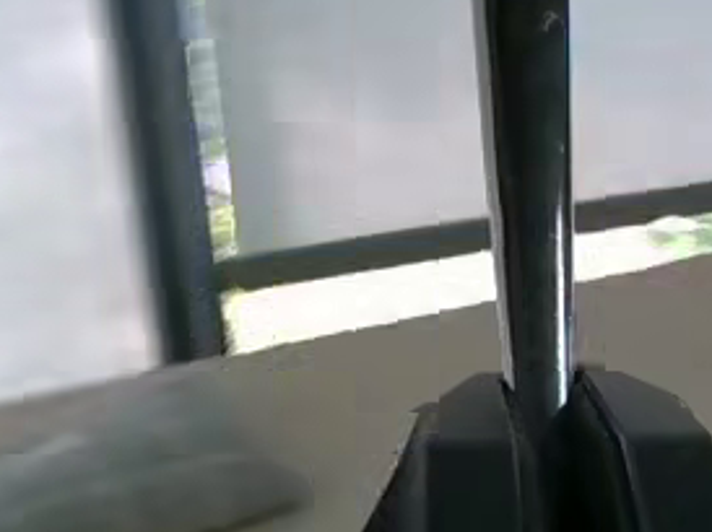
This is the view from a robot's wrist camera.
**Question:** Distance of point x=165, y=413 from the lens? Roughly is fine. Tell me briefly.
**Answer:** Depth: 49 cm.

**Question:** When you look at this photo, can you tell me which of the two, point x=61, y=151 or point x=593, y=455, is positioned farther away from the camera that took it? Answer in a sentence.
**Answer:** It would be point x=61, y=151.

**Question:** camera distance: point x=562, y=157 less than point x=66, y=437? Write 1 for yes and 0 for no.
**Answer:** 1

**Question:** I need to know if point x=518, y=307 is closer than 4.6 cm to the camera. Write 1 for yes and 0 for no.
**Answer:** 0

